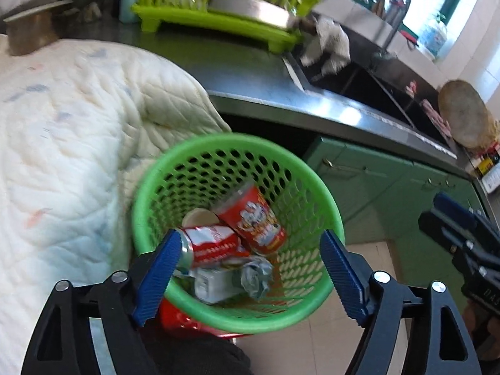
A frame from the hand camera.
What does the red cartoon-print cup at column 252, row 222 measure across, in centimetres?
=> It measures about 6.6 centimetres.
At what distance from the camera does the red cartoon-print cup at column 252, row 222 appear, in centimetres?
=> It's about 32.4 centimetres away.
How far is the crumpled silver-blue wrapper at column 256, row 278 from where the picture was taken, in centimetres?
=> That's 32.6 centimetres.
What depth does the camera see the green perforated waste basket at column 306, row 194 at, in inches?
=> Approximately 13.3 inches.
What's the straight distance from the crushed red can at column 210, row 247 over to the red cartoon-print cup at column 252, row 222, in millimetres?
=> Best guess: 74 millimetres.
